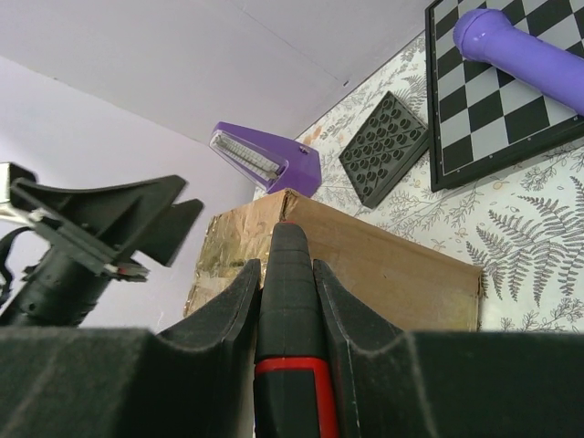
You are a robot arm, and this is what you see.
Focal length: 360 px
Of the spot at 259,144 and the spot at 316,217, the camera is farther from the spot at 259,144.
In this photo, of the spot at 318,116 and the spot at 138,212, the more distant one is the spot at 318,116.
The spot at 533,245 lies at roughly 30.4cm from the camera.
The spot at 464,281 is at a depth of 31.8cm.
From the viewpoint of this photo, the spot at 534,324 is 28.4cm away.
